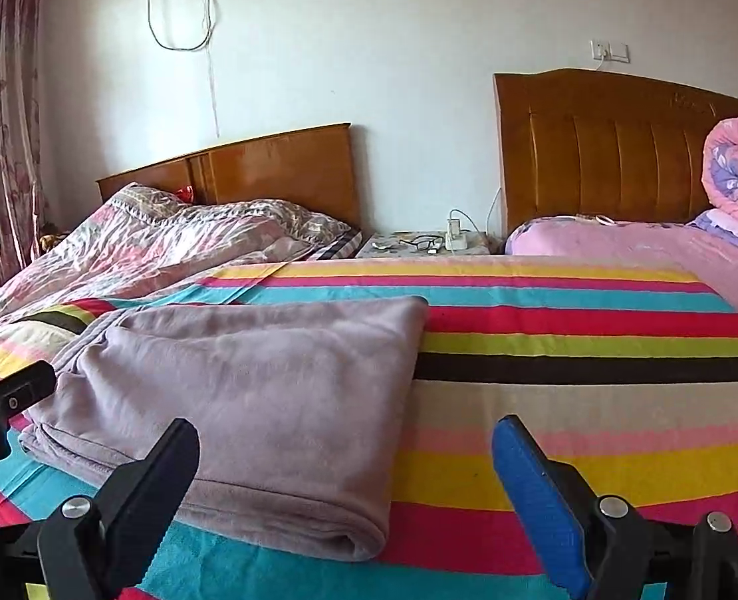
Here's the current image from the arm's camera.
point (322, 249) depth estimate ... 59 inches
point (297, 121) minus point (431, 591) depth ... 60 inches
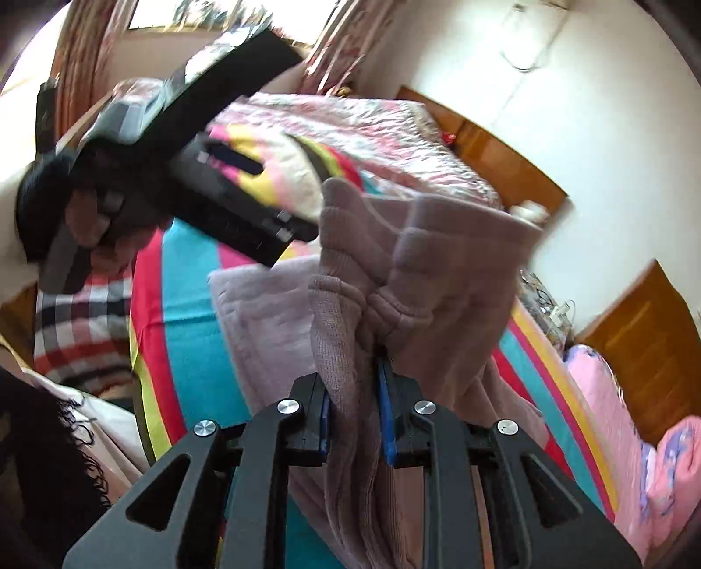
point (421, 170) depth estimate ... 50 inches
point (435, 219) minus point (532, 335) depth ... -13 inches
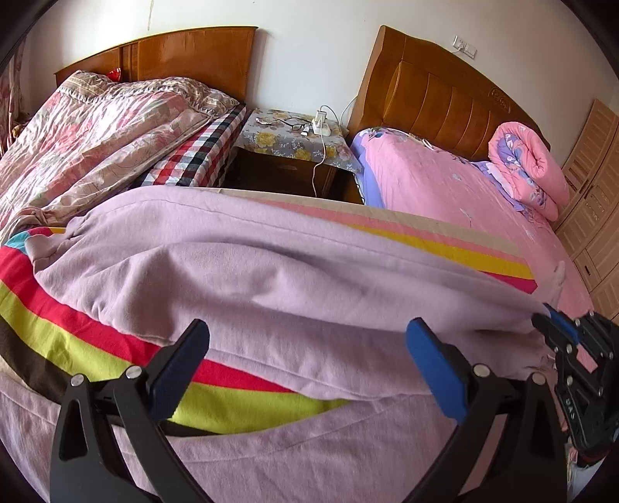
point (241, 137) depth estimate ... 35 inches
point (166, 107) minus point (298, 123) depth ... -13 inches
